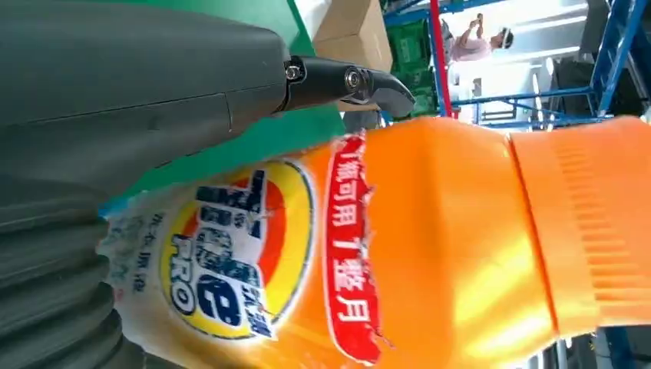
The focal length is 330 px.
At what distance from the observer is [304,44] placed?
0.697 meters

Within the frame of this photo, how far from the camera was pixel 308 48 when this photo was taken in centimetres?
71.7

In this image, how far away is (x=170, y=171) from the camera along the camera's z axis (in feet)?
1.274

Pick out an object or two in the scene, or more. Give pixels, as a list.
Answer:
- label (237, 254)

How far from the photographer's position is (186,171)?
16.09 inches

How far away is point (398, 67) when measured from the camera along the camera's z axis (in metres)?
2.548
